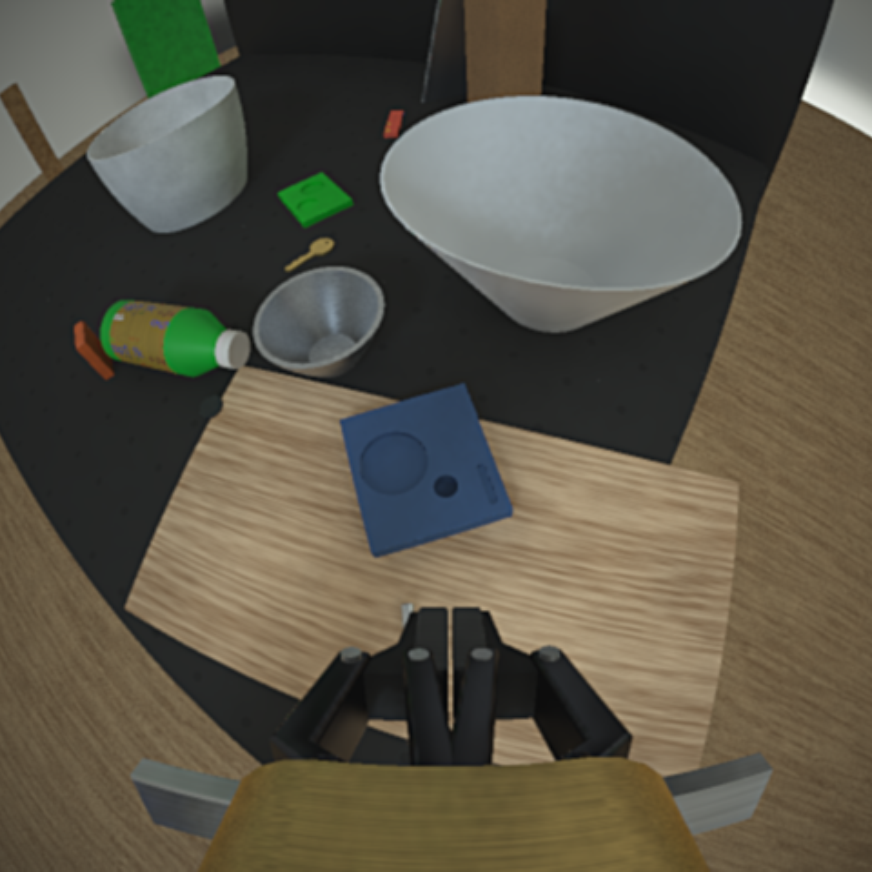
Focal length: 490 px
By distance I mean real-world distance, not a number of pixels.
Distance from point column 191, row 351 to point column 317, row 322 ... 106 mm
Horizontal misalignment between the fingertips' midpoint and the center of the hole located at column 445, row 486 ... 108 mm
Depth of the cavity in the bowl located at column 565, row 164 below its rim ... 129 mm
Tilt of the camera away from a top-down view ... 28 degrees
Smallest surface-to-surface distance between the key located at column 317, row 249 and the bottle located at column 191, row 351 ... 95 mm
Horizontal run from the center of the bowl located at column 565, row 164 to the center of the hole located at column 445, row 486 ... 206 mm
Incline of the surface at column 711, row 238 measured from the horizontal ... 59 degrees
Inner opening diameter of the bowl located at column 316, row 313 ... 92 mm
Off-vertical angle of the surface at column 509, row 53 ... 0 degrees
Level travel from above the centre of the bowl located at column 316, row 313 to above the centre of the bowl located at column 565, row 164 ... 193 mm
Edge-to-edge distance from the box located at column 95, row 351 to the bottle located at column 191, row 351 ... 13 mm
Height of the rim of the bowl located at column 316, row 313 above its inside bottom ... 48 mm
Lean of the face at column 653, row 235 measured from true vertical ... 32 degrees
